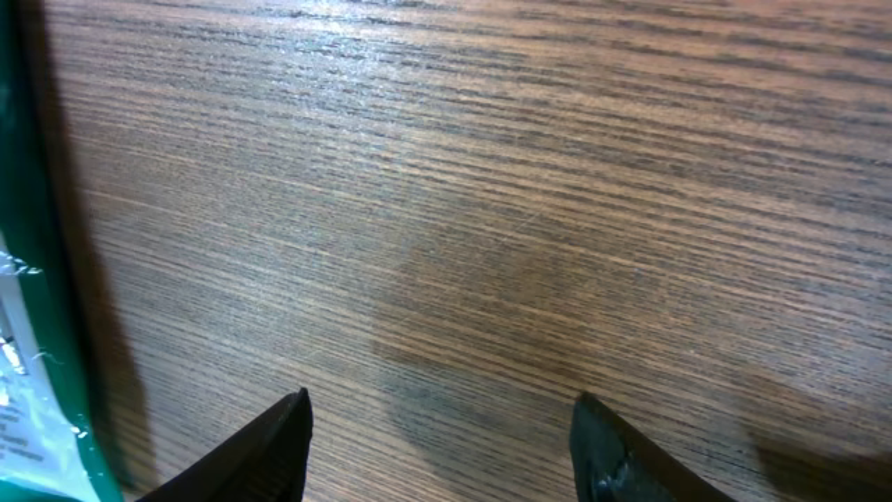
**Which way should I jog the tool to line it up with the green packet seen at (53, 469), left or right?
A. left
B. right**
A.

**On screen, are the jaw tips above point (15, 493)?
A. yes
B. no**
A.

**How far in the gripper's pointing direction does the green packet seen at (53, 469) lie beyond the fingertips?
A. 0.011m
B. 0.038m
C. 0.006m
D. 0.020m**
B.

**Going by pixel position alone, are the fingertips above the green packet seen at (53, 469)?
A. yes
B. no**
A.

